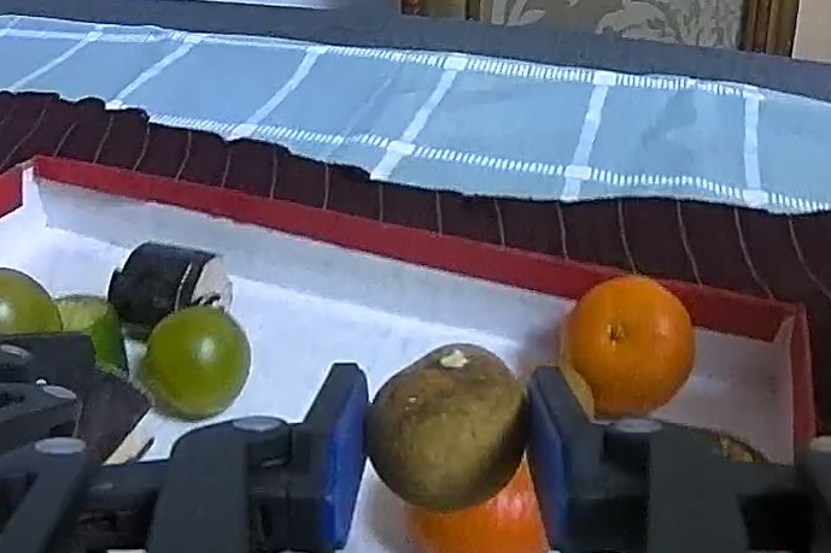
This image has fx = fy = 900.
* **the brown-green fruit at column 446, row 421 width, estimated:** 2.5cm
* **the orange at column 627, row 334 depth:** 26.6cm
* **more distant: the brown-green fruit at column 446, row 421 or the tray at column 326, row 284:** The tray
